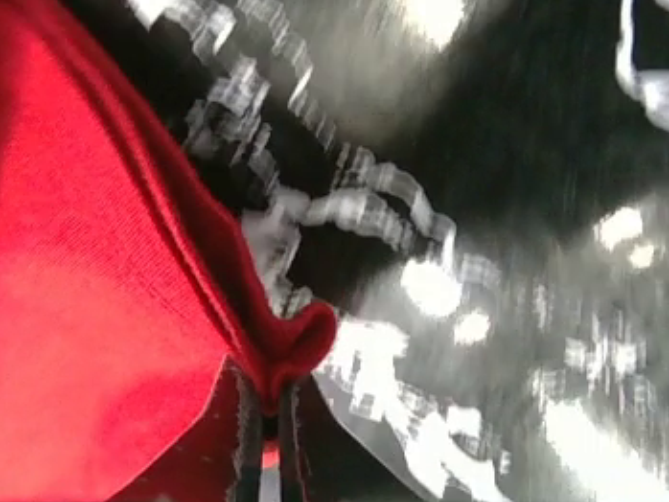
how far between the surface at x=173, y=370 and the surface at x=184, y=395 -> roughly 0.8 centimeters
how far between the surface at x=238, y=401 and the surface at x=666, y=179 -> roughly 7.1 centimeters
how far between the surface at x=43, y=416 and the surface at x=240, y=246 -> roughly 12.0 centimeters
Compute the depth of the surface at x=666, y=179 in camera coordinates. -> roughly 11.3 centimeters
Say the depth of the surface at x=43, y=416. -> roughly 22.7 centimeters
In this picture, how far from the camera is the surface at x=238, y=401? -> roughly 11.4 centimeters
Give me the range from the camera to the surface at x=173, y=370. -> roughly 17.7 centimeters
